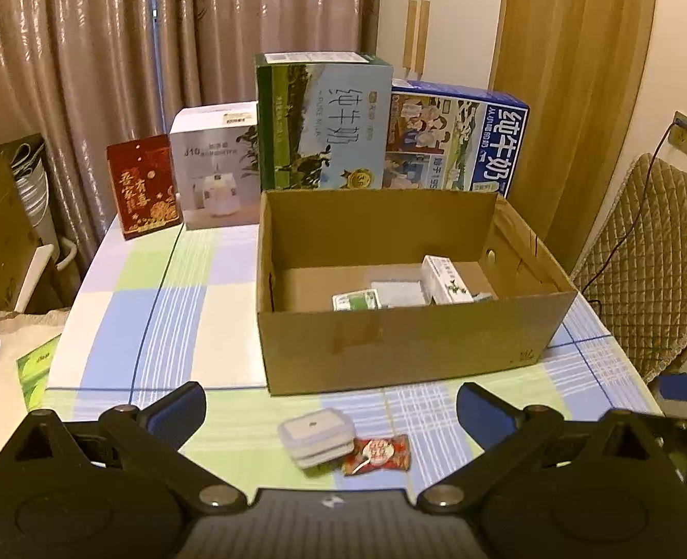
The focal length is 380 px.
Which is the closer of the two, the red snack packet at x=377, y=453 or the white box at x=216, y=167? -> The red snack packet.
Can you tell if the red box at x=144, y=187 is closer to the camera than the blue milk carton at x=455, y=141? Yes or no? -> Yes.
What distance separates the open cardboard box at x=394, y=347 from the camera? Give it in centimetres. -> 36 centimetres.
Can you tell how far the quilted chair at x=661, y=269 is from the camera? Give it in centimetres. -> 69 centimetres.
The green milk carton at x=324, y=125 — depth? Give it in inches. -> 21 inches.
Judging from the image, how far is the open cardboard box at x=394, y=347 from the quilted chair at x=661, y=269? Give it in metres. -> 0.79 metres.
